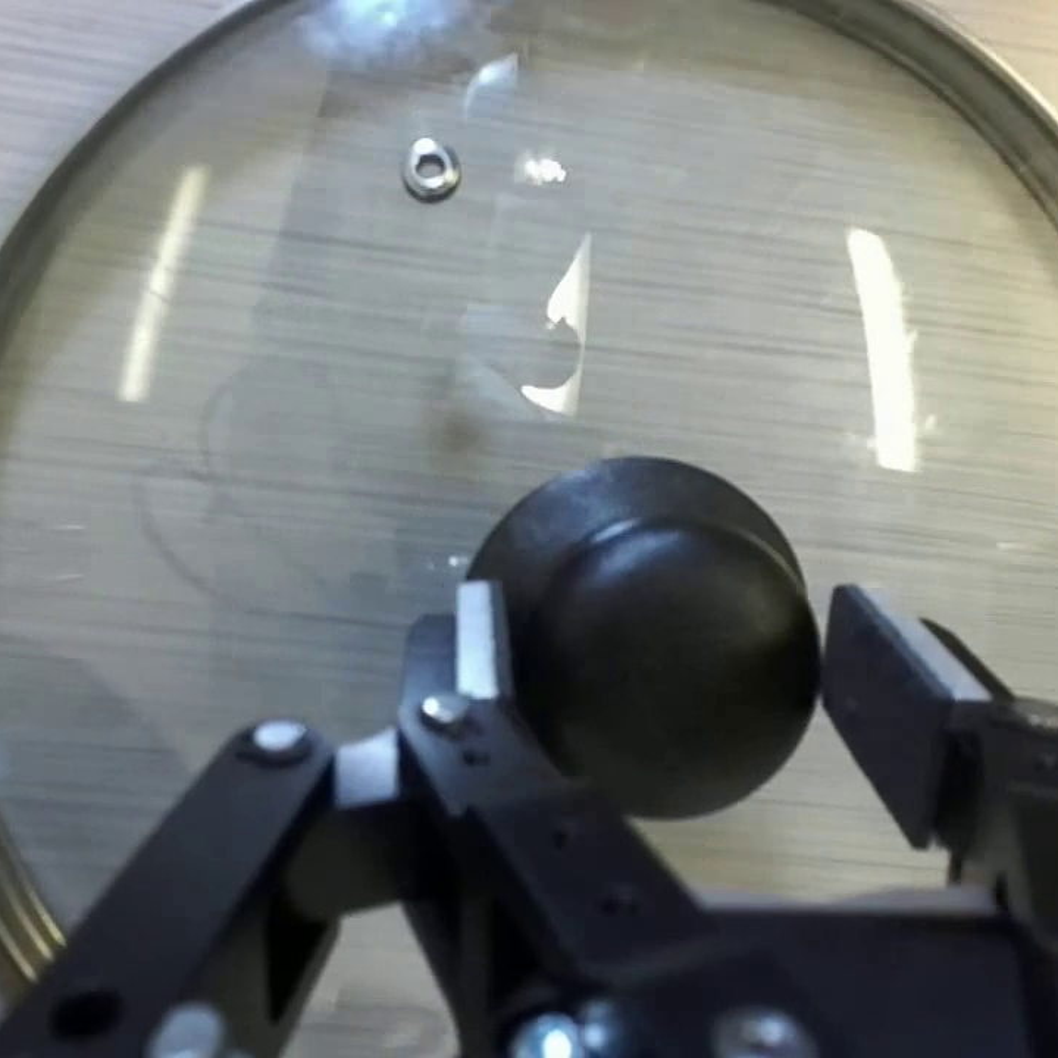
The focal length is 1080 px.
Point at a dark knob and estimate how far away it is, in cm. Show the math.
Location: (666, 676)
Edge pixels: (592, 463), (724, 807)
Size in pixels = √((724 - 592)² + (807 - 463)²) = 368 px
True size ≈ 5.9 cm
Depth = focal length · true size / size in pixels = 1080 · 5.9 / 368 = 17.3 cm
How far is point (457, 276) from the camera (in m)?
0.20
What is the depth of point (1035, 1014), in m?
0.08
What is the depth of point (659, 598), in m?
0.16
